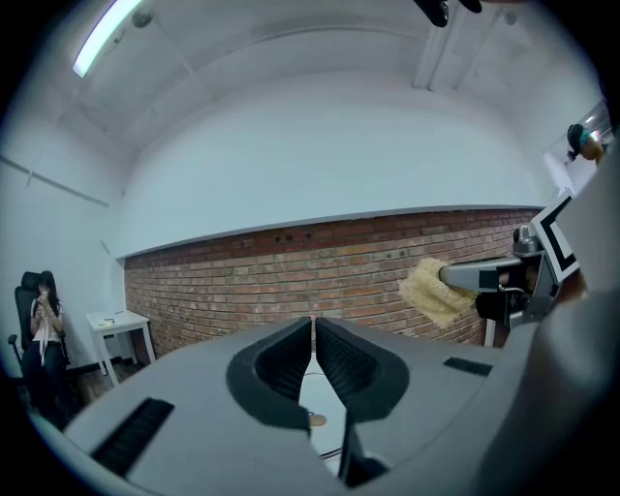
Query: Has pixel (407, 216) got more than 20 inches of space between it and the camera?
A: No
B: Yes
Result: B
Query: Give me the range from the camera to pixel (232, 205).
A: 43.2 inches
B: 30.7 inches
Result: B
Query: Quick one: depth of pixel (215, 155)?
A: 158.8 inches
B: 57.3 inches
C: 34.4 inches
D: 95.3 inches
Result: C
